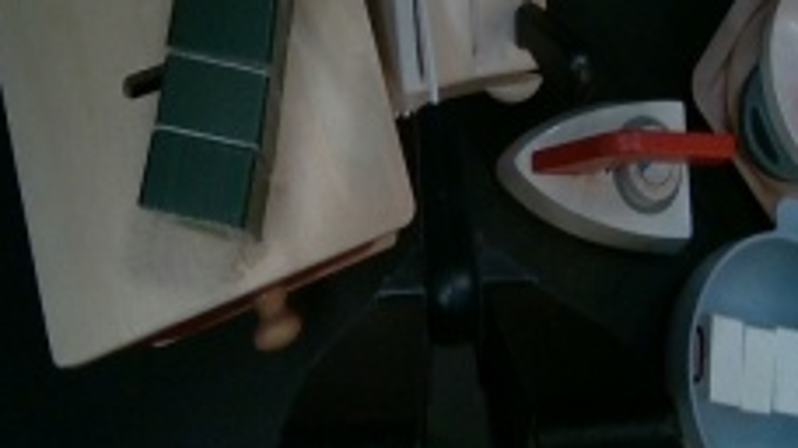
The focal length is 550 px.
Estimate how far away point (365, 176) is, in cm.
22.4
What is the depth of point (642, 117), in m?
0.337
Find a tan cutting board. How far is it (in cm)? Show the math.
Pixel: (124, 50)
Edges: (11, 135), (371, 45)
Size in the image = sqrt((371 - 11)^2 + (135 - 45)^2) = 371 px
Real size: about 14.0 cm
Distance = focal length * real size / size in the image = 550 * 14.0 / 371 = 20.8 cm
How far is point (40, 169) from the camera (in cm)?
20.7
